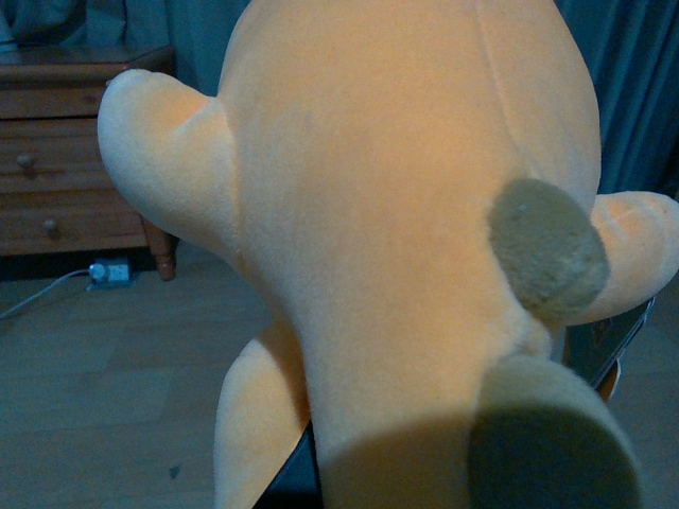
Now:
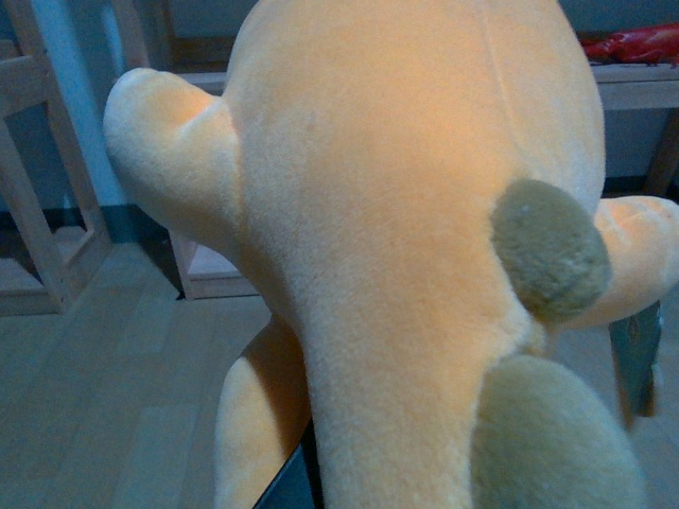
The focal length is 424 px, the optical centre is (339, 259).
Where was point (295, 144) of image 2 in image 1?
[293, 148]
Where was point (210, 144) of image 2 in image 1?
[209, 147]
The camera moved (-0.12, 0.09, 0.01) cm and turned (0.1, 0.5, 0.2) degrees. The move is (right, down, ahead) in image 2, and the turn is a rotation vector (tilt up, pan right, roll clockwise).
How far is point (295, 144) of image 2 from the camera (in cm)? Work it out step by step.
In image 1: (293, 148)
Lens distortion: small
With the camera's turn undone = (293, 148) rotated by (-0.1, -0.5, -0.2) degrees = (289, 149)
Shift in x = 289 - 295 = -6 px, too small to triangulate
Estimated depth ≈ 8.1 cm
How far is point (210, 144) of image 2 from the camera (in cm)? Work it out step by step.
In image 1: (209, 147)
Lens distortion: small
With the camera's turn undone = (209, 147) rotated by (-0.1, -0.5, -0.2) degrees = (205, 148)
Shift in x = 205 - 210 = -5 px, too small to triangulate
Estimated depth ≈ 9.6 cm
